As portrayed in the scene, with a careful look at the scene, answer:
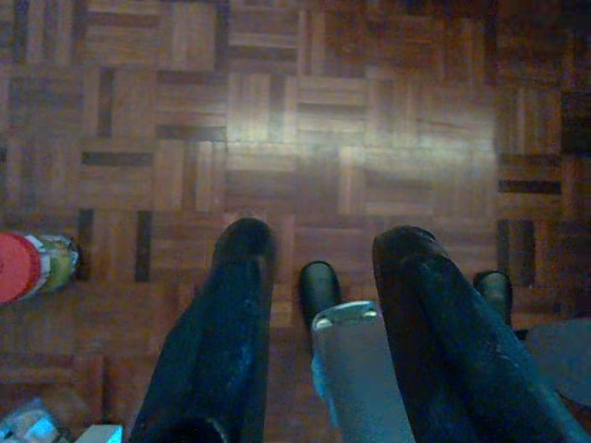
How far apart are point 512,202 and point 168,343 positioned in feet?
2.476

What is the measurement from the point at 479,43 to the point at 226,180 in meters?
0.538

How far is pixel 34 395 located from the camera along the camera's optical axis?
64.8 cm

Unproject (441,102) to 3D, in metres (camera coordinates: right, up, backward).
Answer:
(0.264, 0.227, -0.690)

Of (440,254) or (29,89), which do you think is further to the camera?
(29,89)

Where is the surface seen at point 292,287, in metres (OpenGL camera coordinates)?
(-0.012, -0.112, -0.669)

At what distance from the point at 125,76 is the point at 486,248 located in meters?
0.729

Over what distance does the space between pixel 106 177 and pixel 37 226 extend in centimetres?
14.8

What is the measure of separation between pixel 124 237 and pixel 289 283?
1.002 ft

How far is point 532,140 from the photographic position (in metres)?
0.693

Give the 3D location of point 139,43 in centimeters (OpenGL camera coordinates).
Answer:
(-29.2, 33.2, -67.8)

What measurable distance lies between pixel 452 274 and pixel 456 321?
0.012 m

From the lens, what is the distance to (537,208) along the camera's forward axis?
2.269ft

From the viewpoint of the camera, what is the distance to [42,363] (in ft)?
2.136

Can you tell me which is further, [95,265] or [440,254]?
[95,265]

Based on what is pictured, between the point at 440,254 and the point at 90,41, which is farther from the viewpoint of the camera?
the point at 90,41

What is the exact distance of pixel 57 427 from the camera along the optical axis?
2.113 ft

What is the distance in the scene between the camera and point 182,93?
0.675 metres

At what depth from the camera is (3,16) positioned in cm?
66.9

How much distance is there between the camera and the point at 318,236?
2.210ft

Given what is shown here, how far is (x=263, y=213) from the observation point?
26.50 inches
